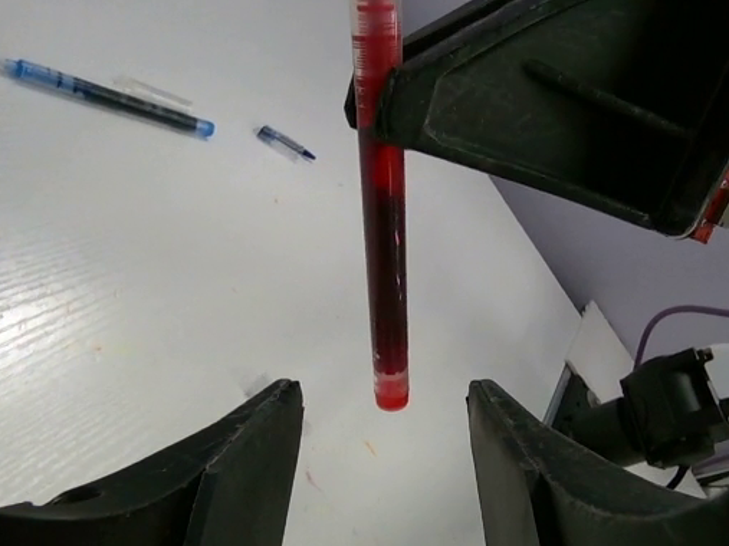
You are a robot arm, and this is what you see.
Distance from the claw tips to the blue pen at x=25, y=71 is estimated at 274 mm.
Distance from the fingertips to the red pen at x=377, y=30: 84 mm.
